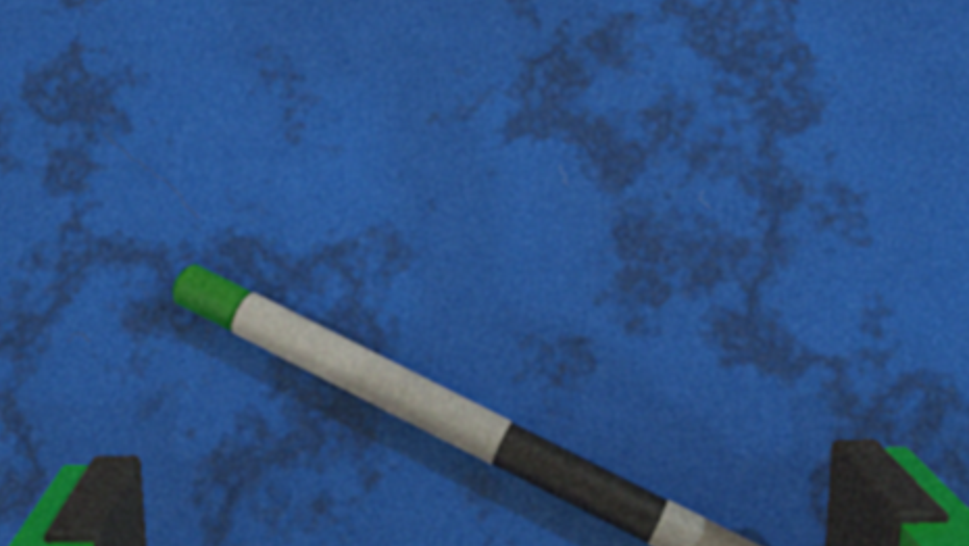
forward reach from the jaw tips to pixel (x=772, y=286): 3.2 centimetres
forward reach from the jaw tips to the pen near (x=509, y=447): 1.5 centimetres
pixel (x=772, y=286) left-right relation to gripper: right
